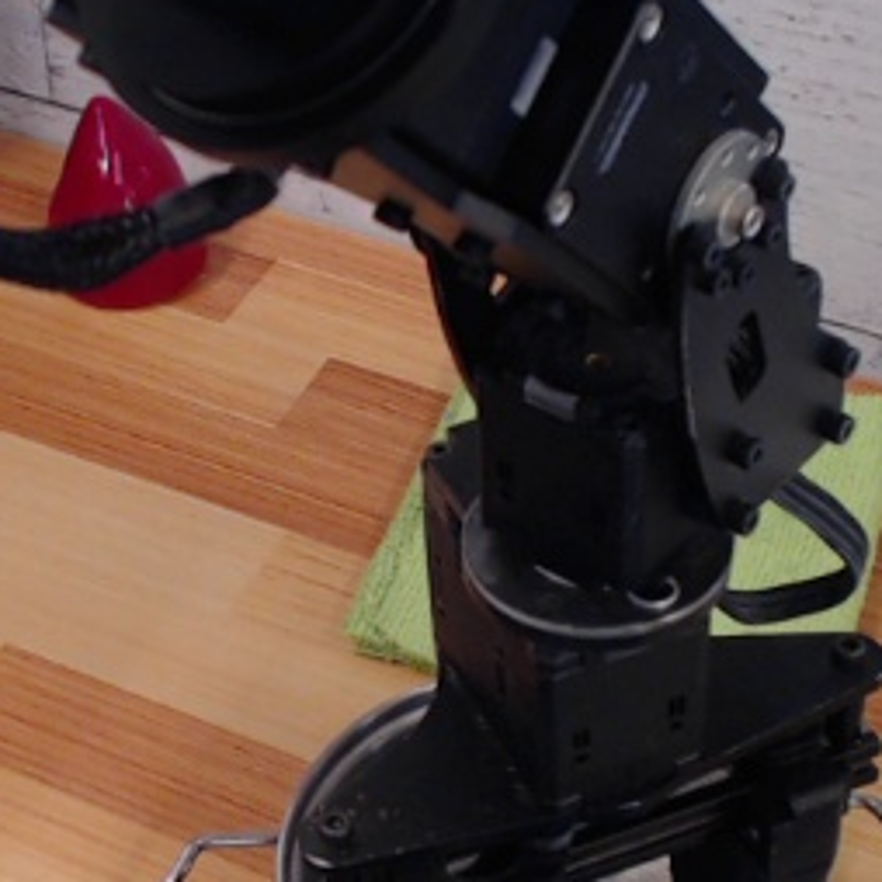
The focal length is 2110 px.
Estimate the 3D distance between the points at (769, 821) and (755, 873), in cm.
1.4
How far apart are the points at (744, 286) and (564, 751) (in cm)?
8.6
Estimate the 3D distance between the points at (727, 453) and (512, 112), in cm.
7.1
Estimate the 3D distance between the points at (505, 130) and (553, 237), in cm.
1.4
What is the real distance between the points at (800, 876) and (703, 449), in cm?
11.1
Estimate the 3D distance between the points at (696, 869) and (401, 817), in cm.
7.9
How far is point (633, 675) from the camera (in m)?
0.317
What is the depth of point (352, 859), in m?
0.328
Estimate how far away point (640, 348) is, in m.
0.288
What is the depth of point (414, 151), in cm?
22.2
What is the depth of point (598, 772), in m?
0.328
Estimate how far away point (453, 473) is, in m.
0.328
